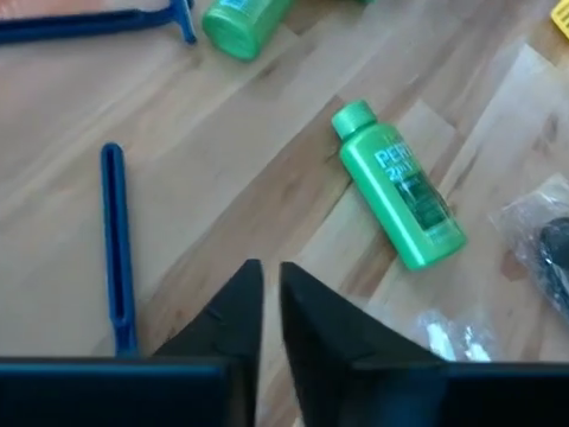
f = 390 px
Prompt: How much reach is still needed along the approach axis to get level with the blue-handled stick seen at 110,158?
A. 0.029 m
B. 0.016 m
C. 0.091 m
D. 0.051 m
Response: C

Prompt: If I want the fingers aimed exactly at the blue-handled stick seen at 110,158, how do I shift them without going forward?
A. right: 0.071 m; up: 0.018 m
B. left: 0.071 m; up: 0.018 m
Response: B

Prompt: Tell me if the green mini bottle seen at 406,202 is further right than the fingers.
A. No
B. Yes
Response: B

Prompt: how far forward along the tool axis is the green mini bottle seen at 406,202 relative to the finger tips
A. 0.100 m
B. 0.150 m
Response: A

